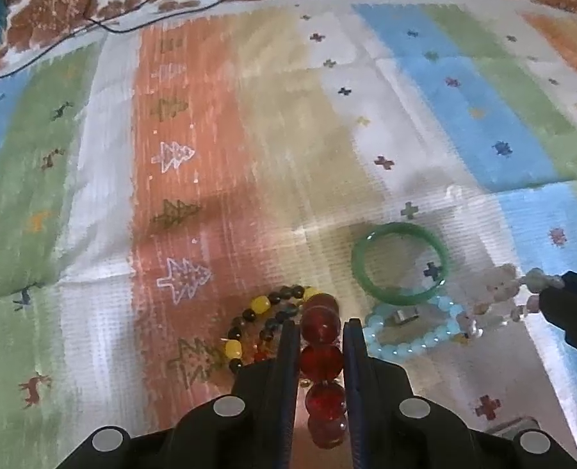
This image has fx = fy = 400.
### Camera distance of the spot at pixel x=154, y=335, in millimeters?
269

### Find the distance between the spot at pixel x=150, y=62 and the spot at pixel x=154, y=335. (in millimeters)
347

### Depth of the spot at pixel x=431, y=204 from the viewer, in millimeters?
323

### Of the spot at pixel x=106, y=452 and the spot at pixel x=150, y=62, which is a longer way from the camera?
spot at pixel x=150, y=62

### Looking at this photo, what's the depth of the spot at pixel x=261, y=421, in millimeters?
78

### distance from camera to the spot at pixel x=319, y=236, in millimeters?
313

